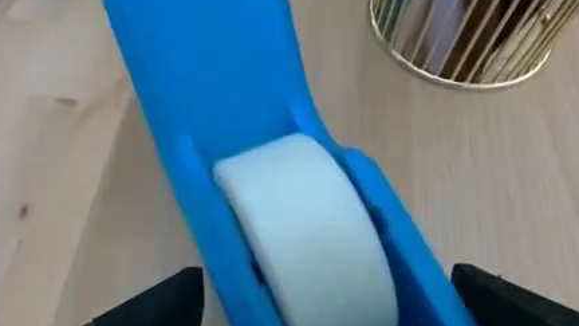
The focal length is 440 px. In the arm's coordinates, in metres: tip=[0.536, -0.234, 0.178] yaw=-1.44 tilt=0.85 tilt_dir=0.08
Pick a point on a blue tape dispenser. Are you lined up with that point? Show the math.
Blue tape dispenser: at (283, 219)
Where the gripper would land if it went straight down: (326, 281)
Error right in the picture ≈ -0.012 m
Error up in the picture ≈ 0.001 m
Picture right, in the arm's axes = (cos(yaw), sin(yaw)) = (cos(-1.44), sin(-1.44)) = (0.130, -0.991)
Picture up, in the arm's axes = (-sin(yaw), cos(yaw)) = (0.991, 0.130)
Move = error right * picture right + error up * picture up = -0.012 * (0.130, -0.991) + 0.001 * (0.991, 0.130) = (-0.001, 0.012) m
New position = tip + move = (0.536, -0.234) + (-0.001, 0.012) = (0.535, -0.222) m
Length of the move = sqrt((-0.001)^2 + 0.012^2) = 0.012 m
Lined up (within 0.02 m)? 0.012 < 0.02, so yes
